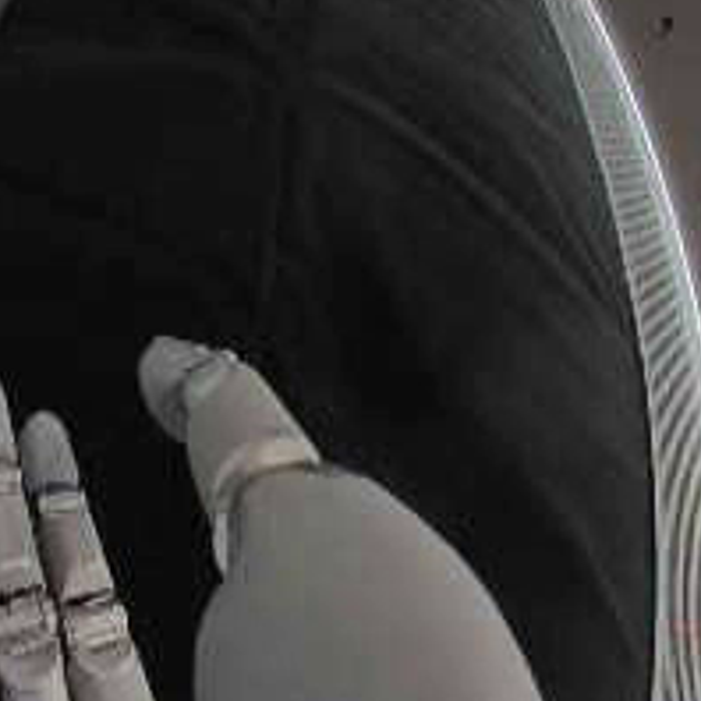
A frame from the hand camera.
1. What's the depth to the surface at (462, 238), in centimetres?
about 113.1 cm
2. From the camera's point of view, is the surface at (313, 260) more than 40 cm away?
yes
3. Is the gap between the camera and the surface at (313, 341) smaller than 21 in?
no
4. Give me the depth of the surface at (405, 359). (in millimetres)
about 875 mm
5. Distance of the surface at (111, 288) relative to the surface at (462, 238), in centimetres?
about 81.9 cm
